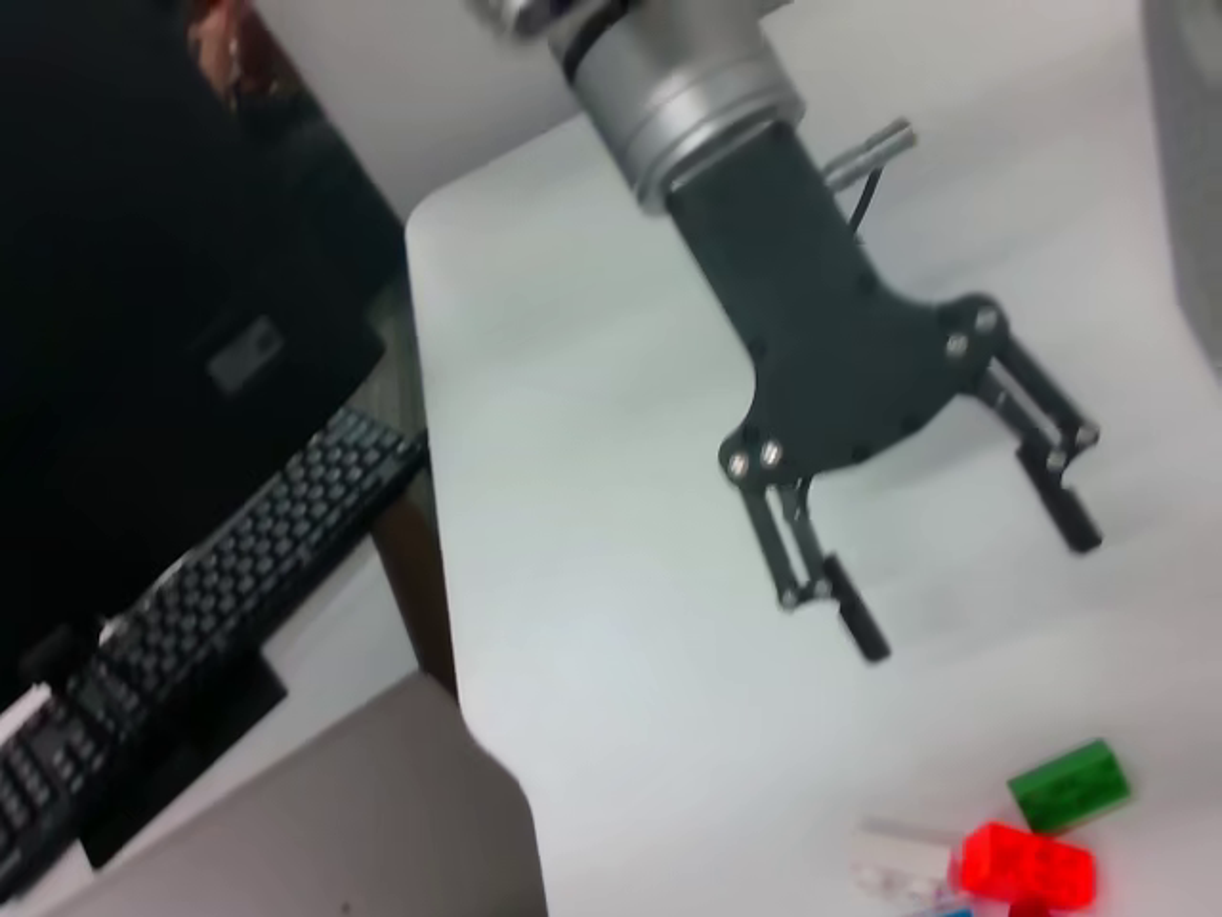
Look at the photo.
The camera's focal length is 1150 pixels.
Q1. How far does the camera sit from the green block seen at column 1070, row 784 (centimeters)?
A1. 34.7cm.

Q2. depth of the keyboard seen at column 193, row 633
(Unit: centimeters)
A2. 85.8cm.

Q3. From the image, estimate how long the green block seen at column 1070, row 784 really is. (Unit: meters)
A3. 0.032m.

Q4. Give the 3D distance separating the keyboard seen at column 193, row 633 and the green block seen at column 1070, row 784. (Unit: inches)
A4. 26.8in.

